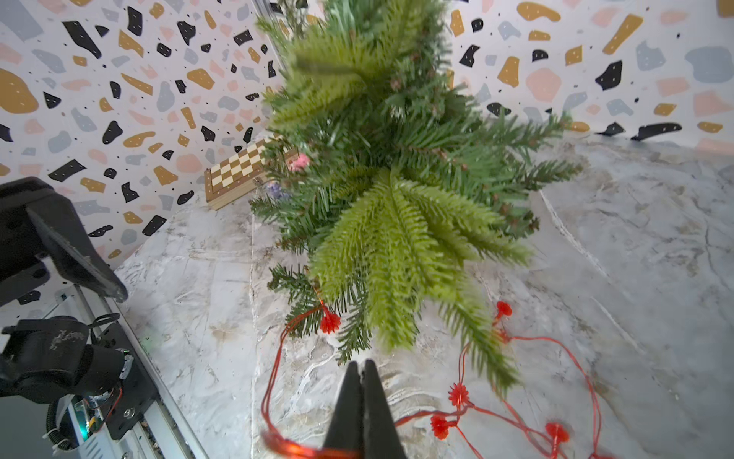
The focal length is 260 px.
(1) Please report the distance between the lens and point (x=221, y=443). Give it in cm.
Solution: Roughly 34.3 centimetres
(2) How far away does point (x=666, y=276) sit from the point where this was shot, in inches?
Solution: Roughly 12.6 inches
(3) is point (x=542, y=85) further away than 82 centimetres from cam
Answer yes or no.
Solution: No
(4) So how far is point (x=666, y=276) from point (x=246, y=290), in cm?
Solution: Roughly 60.8 centimetres
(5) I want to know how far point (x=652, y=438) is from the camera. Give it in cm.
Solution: Roughly 25.1 centimetres
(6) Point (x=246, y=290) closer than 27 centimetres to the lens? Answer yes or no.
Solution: No
